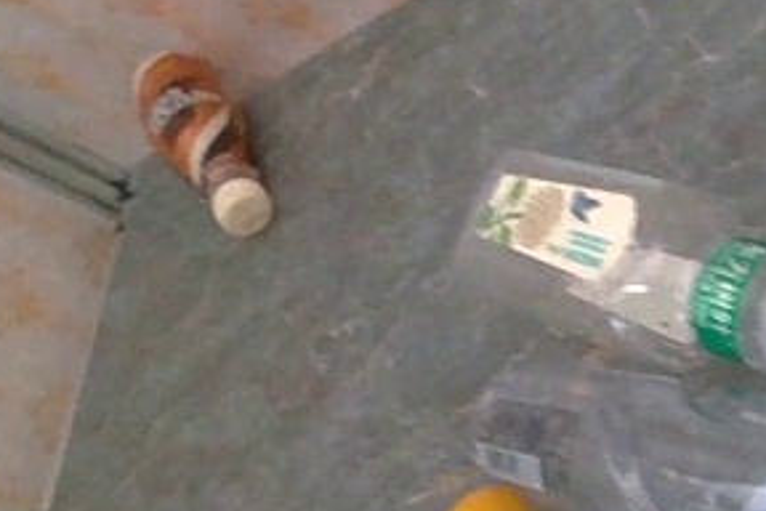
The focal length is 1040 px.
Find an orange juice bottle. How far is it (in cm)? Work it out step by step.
Location: (203, 134)
Edge pixels: (175, 164), (245, 116)
Size in the image = √((245 − 175)² + (164 − 116)²) = 85 px
Real size ≈ 5.5 cm
Depth = focal length × real size / size in the image = 1040 × 5.5 / 85 = 67.3 cm
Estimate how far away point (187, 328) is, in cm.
65.0
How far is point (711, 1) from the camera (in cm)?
44.5
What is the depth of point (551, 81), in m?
0.50
